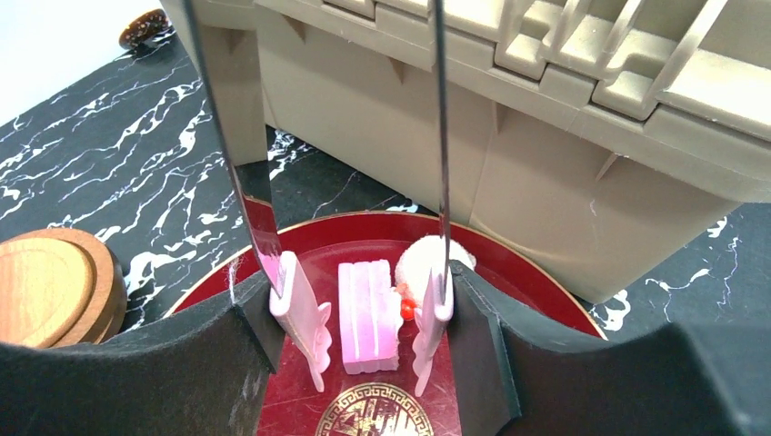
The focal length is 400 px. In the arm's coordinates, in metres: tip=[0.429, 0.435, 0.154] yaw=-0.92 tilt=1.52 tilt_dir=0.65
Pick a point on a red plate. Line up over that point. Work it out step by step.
Red plate: at (367, 404)
Going straight down, the gripper lands at: (379, 354)
Error right in the picture ≈ -0.009 m
Error up in the picture ≈ -0.021 m
Picture right, in the arm's axes = (cos(yaw), sin(yaw)) = (cos(-0.92), sin(-0.92)) = (0.606, -0.796)
Picture up, in the arm's axes = (-sin(yaw), cos(yaw)) = (0.796, 0.606)
Move = error right × picture right + error up × picture up = -0.009 × (0.606, -0.796) + (-0.021) × (0.796, 0.606) = (-0.022, -0.006) m
Goal = tip + move = (0.429, 0.435) + (-0.022, -0.006) = (0.407, 0.429) m
Distance to move = √((-0.022)² + (-0.006)²) = 0.023 m
Lined up before the move (within 0.02 m)? 0.023 ≥ 0.02, so no
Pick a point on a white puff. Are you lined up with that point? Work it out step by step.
White puff: at (424, 253)
Going straight down, the gripper lands at: (379, 354)
Error right in the picture ≈ 0.031 m
Error up in the picture ≈ 0.067 m
Picture right, in the arm's axes = (cos(yaw), sin(yaw)) = (cos(-0.92), sin(-0.92)) = (0.606, -0.796)
Picture up, in the arm's axes = (-sin(yaw), cos(yaw)) = (0.796, 0.606)
Move = error right × picture right + error up × picture up = 0.031 × (0.606, -0.796) + 0.067 × (0.796, 0.606) = (0.072, 0.016) m
Goal = tip + move = (0.429, 0.435) + (0.072, 0.016) = (0.501, 0.451) m
Distance to move = √(0.072² + 0.016²) = 0.074 m
Lined up (within 0.02 m)? 0.074 ≥ 0.02, so no
